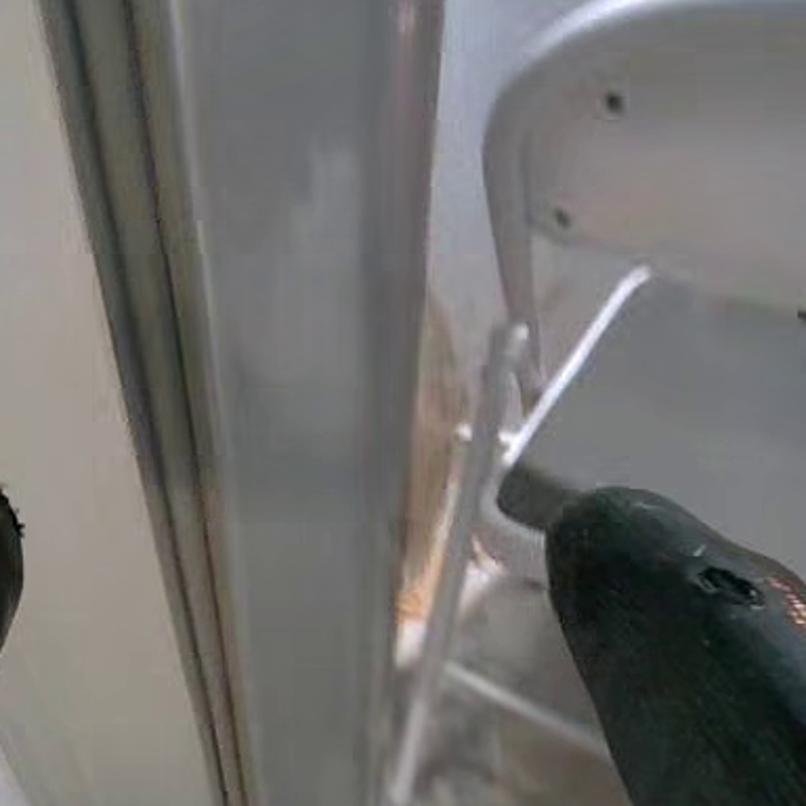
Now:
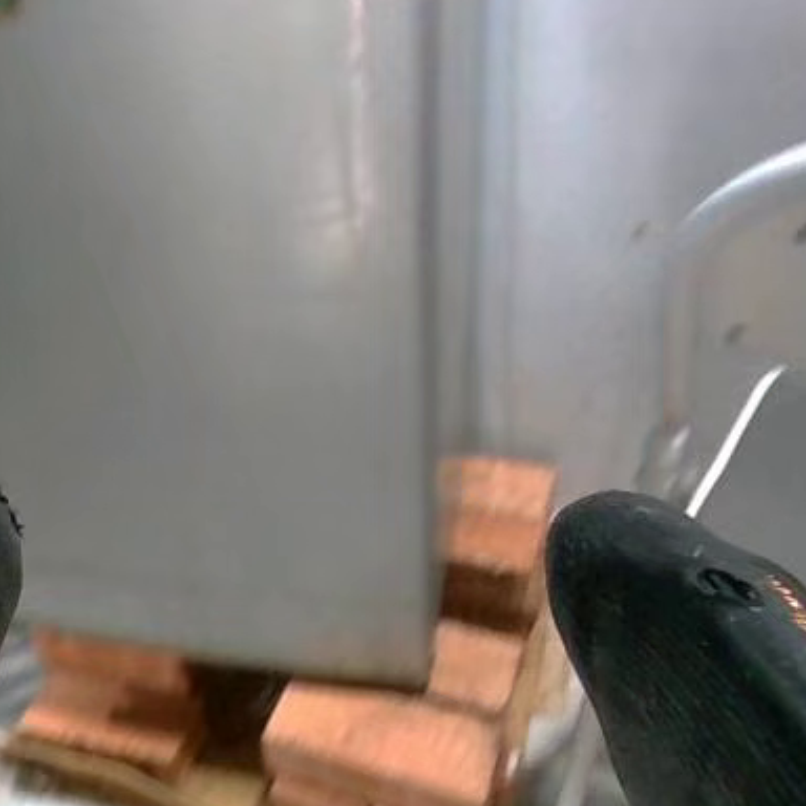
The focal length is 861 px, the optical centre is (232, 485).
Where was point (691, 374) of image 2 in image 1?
[527, 265]
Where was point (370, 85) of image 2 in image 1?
out of view
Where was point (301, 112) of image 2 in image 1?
out of view
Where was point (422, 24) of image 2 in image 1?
out of view
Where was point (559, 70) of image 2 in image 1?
out of view
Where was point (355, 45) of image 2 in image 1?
out of view
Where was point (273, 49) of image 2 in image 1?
out of view
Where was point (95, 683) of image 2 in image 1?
out of view
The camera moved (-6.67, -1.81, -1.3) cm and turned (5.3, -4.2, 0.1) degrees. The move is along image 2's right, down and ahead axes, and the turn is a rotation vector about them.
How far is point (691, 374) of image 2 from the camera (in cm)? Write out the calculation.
Match in image 1: (527, 265)
Lens distortion: small
Without the rotation = (527, 265) rotated by (-5.3, 4.2, -0.1) degrees = (593, 343)
Shift in x = 593 - 691 = -98 px
Pixels from centre = 593 - 232 = 361 px
Depth = (focal length × move right - pixels from centre × move ahead) / shift = (861 × (-6.67) - 361 × (-1.3)) / (-98) = (-5742.87 - (-469.3)) / (-98) = -5273.57 / (-98) = 53.8 cm
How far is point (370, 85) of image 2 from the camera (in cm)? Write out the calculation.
Match in image 1: out of view, so can't triangulate
Depth ≈ 48.8 cm
